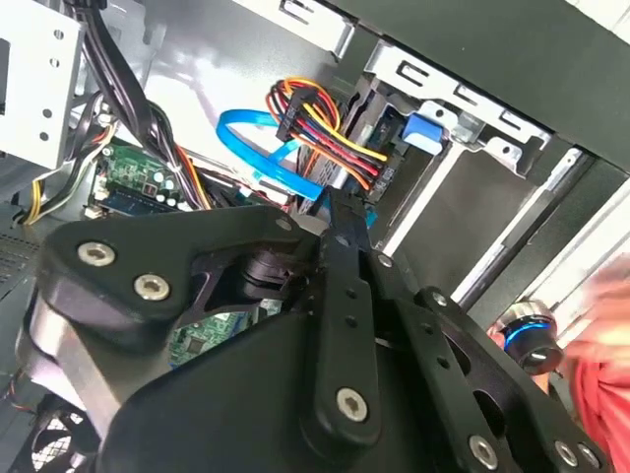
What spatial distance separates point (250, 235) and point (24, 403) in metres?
0.371

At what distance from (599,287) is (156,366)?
1.519 ft

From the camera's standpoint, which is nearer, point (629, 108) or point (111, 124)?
point (629, 108)

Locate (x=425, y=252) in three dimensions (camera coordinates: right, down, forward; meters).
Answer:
(0.080, 0.013, 0.279)

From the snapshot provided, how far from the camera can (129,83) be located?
0.183 metres

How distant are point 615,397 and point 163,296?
683mm

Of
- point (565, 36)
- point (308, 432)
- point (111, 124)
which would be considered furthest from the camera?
point (111, 124)

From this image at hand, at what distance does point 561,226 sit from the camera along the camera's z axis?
0.564 ft

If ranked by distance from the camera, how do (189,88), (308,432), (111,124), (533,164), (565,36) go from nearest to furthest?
(308,432)
(565,36)
(533,164)
(111,124)
(189,88)

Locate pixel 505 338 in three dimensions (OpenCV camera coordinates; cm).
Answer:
(20.1, 10.9, 40.6)

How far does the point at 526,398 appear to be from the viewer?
87mm

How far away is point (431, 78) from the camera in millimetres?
144

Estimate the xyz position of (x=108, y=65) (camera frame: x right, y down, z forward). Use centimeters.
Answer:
(-9.2, -7.6, 17.5)

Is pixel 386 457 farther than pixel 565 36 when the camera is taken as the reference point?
No

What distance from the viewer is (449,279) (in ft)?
0.767

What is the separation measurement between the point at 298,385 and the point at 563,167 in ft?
0.508

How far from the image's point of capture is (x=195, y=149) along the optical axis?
327mm

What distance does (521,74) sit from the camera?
141 mm

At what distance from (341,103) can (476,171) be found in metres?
0.098

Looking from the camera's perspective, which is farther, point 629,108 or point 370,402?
point 629,108

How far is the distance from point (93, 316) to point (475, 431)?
0.069 metres

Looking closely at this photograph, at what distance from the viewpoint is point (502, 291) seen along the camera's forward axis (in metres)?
0.190

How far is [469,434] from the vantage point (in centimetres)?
6.6
